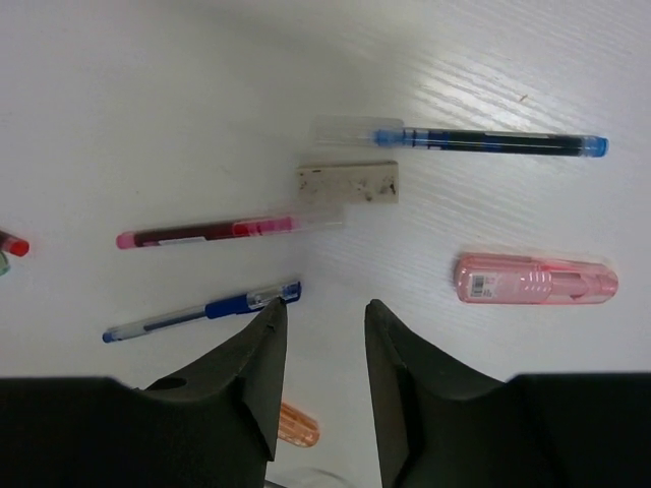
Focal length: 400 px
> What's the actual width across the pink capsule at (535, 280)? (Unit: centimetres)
2.7 centimetres
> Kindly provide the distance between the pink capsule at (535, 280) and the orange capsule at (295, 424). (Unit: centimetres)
18.6 centimetres
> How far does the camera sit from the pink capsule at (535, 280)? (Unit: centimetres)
21.5 centimetres
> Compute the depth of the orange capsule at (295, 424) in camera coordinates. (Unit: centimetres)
28.2 centimetres
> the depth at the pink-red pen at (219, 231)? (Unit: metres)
0.232 metres
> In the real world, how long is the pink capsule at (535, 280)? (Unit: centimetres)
8.8 centimetres
